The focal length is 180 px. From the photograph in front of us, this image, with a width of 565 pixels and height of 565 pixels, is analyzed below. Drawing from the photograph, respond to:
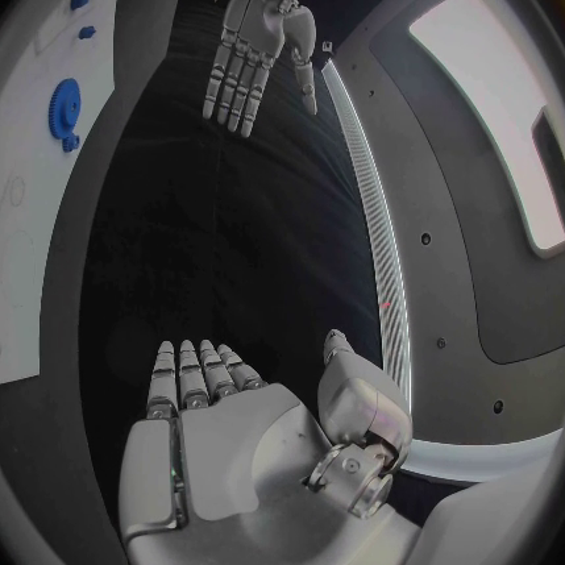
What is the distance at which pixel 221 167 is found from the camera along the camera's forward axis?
0.674 m

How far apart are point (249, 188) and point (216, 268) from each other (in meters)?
0.351

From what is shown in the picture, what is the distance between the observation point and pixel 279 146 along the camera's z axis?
0.964m

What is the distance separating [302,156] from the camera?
1.087 meters

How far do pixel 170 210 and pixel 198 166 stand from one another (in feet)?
0.666

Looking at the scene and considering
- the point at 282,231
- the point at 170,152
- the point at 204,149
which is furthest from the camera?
the point at 282,231

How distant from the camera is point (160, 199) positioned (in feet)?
1.588

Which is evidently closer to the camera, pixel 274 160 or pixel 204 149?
pixel 204 149

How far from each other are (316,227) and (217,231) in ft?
1.964

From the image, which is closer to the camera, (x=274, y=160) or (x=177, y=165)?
(x=177, y=165)

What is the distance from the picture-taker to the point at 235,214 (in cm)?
67.7

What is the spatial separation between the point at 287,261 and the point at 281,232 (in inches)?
4.56

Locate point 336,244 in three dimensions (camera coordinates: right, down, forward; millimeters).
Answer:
(348, -196, 1104)

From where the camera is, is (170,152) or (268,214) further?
(268,214)

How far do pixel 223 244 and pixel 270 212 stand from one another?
282 mm

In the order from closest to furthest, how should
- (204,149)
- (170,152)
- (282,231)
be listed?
(170,152) → (204,149) → (282,231)

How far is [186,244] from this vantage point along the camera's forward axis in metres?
0.538

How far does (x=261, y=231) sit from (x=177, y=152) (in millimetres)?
443

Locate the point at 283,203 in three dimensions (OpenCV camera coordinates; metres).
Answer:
(0.009, -0.326, 0.878)

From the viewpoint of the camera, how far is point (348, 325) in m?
0.965

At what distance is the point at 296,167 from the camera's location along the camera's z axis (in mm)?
1020

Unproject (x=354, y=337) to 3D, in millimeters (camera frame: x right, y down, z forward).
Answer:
(422, 255, 964)

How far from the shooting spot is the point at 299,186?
3.264 feet
